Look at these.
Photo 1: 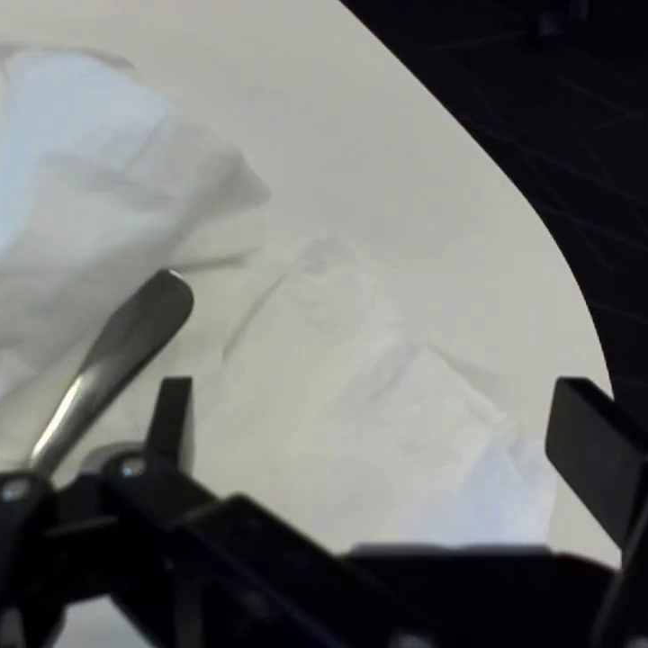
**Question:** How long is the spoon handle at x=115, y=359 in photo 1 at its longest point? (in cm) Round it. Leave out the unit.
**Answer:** 6

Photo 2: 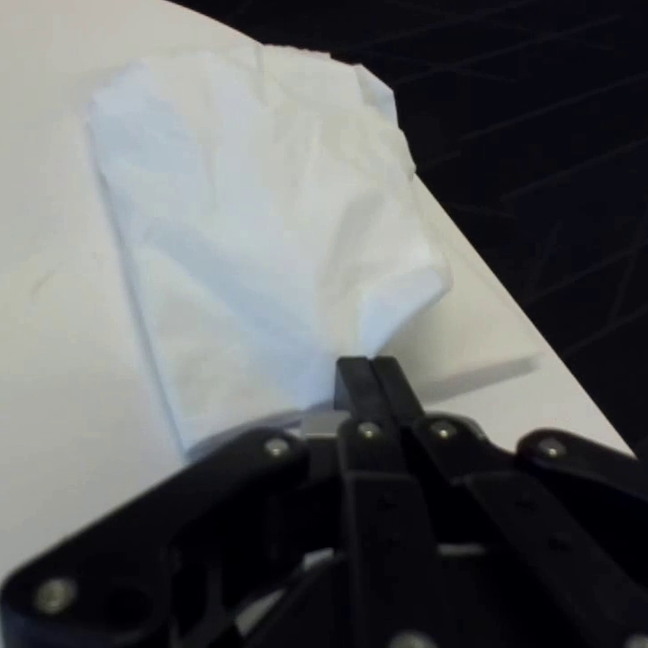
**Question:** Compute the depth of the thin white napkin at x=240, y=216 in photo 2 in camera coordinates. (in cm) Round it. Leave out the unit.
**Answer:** 18

